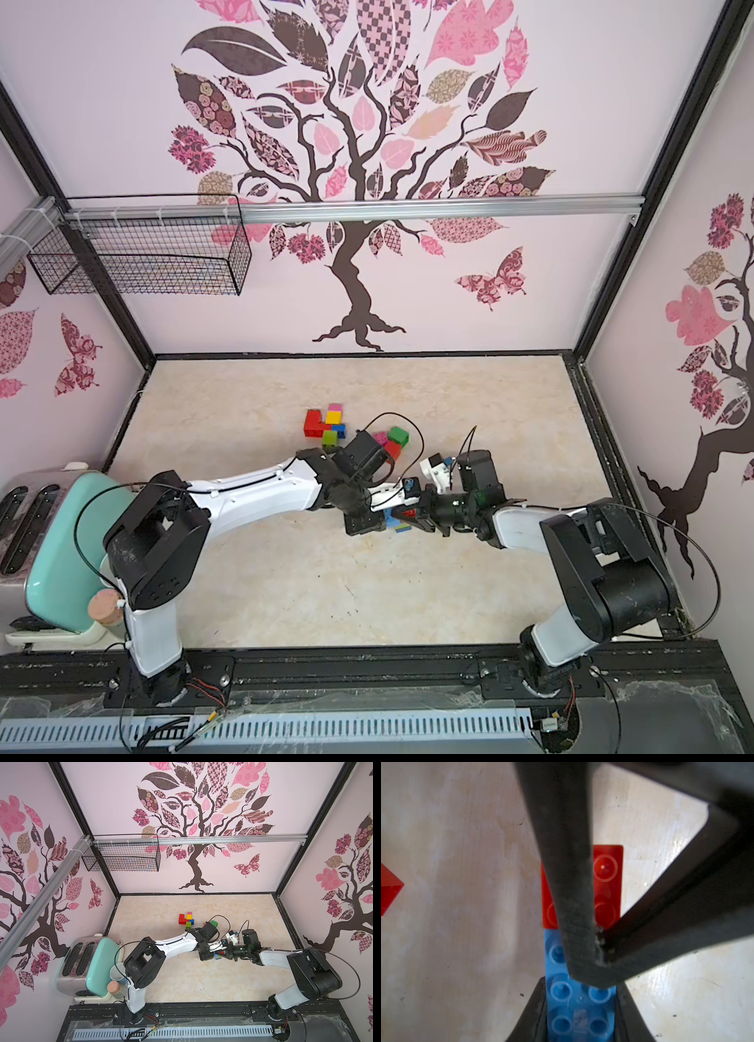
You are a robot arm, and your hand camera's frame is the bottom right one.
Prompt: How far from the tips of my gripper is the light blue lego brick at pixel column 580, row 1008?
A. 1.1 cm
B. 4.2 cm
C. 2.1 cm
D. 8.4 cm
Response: C. 2.1 cm

